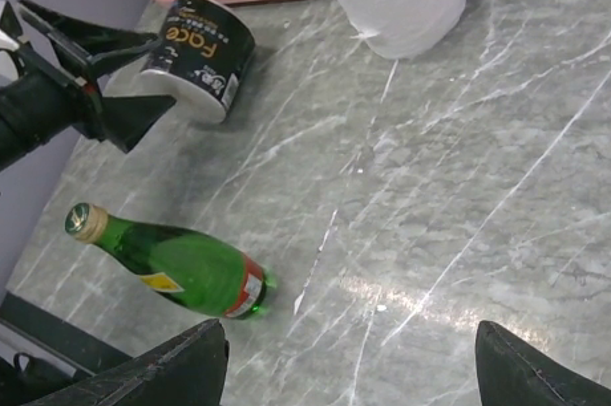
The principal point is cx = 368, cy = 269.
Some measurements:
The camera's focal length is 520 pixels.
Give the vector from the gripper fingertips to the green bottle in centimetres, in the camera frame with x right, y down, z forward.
-14.2, -2.1, 27.8

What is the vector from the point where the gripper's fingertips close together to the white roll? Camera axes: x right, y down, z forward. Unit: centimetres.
3.7, -25.9, 31.4

